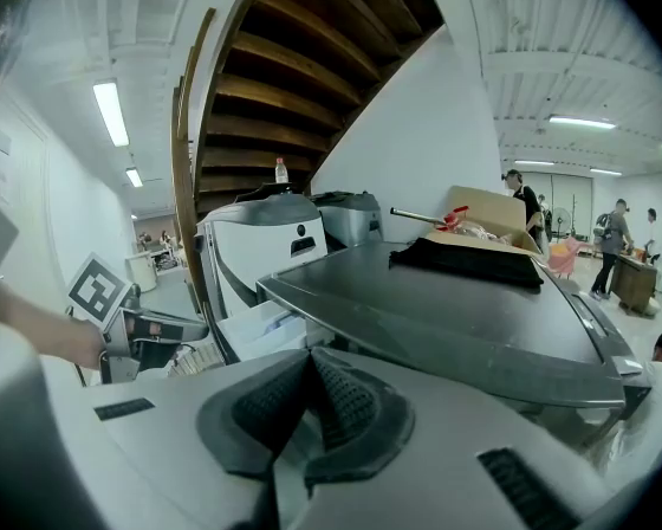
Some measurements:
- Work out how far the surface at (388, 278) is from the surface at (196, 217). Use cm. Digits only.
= 171.6
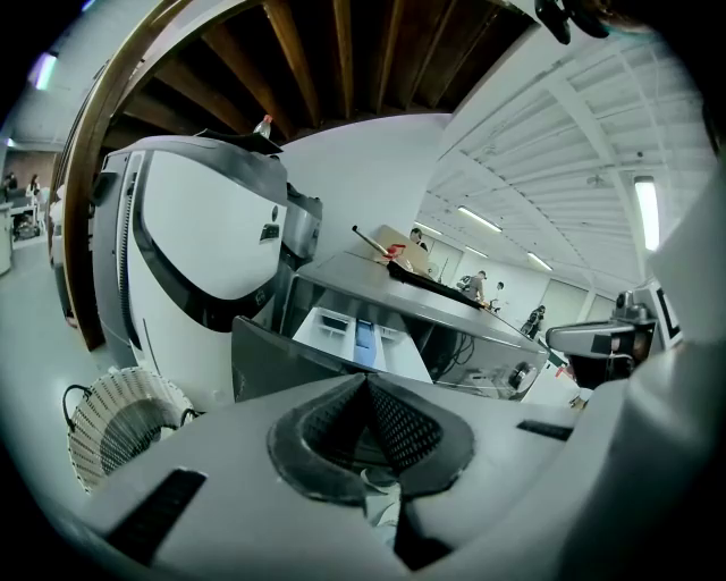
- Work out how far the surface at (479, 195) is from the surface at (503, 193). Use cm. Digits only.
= 48.0
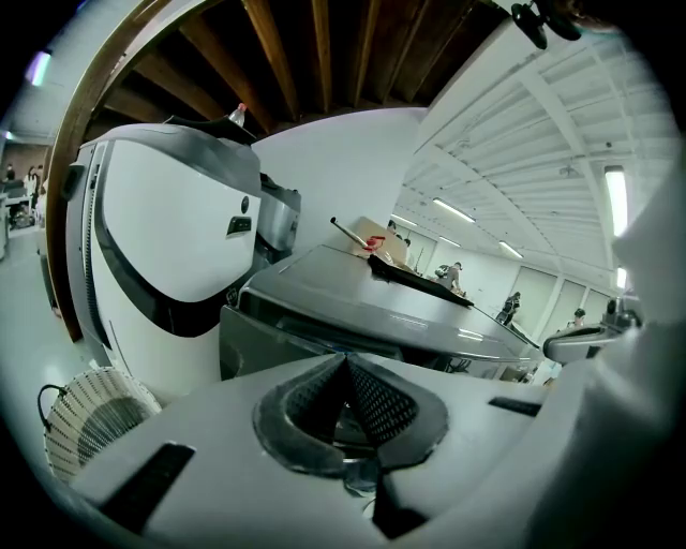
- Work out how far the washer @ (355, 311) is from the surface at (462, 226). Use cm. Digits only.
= 519.5
